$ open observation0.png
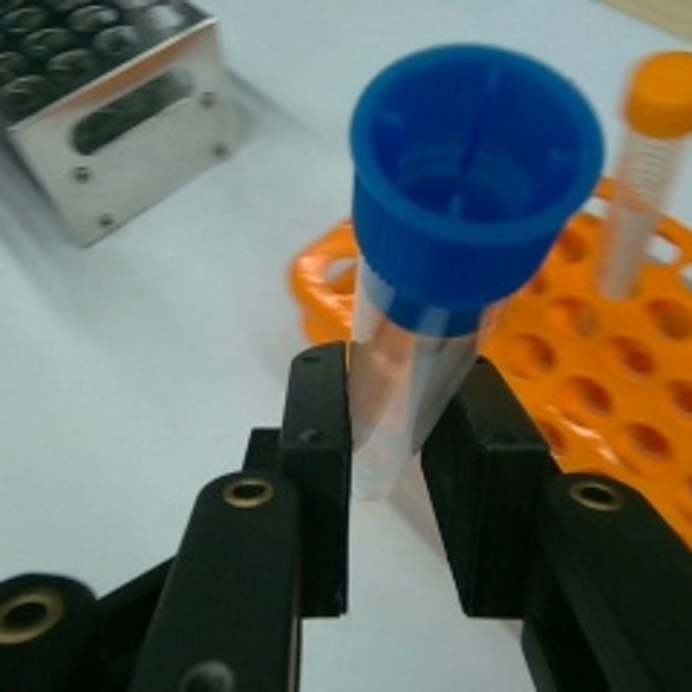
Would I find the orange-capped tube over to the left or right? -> right
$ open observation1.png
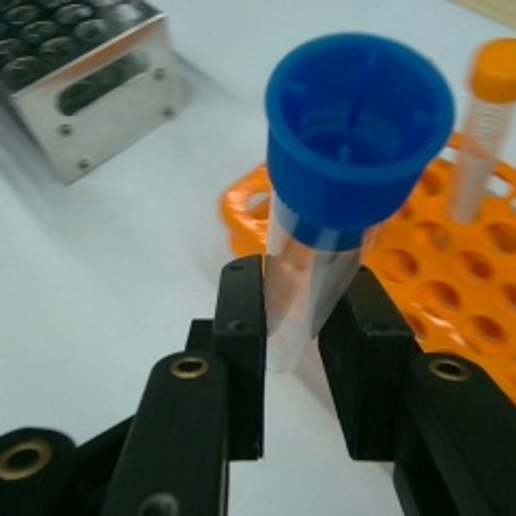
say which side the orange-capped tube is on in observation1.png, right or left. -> right
